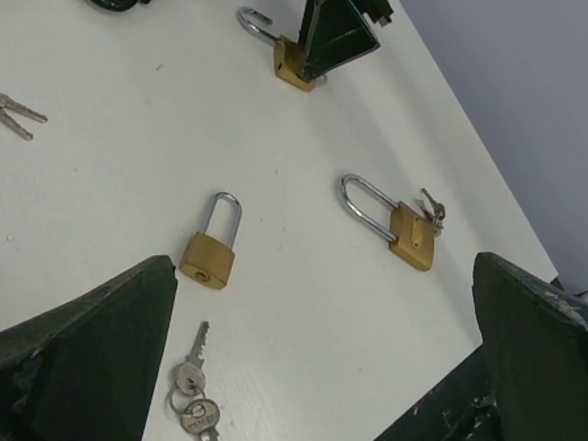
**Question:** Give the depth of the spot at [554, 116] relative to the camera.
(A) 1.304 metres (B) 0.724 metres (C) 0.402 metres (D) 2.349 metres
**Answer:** (B) 0.724 metres

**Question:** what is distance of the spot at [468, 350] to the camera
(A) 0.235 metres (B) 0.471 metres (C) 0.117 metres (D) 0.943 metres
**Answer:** (B) 0.471 metres

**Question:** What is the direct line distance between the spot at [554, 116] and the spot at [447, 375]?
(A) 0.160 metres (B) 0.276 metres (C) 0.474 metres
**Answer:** (C) 0.474 metres

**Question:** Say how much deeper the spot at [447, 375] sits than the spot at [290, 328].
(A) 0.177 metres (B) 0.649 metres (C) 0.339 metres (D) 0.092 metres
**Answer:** (D) 0.092 metres

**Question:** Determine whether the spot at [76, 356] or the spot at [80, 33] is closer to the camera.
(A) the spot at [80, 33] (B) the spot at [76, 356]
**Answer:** (B) the spot at [76, 356]

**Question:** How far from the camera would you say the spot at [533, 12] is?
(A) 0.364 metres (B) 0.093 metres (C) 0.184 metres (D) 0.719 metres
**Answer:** (D) 0.719 metres

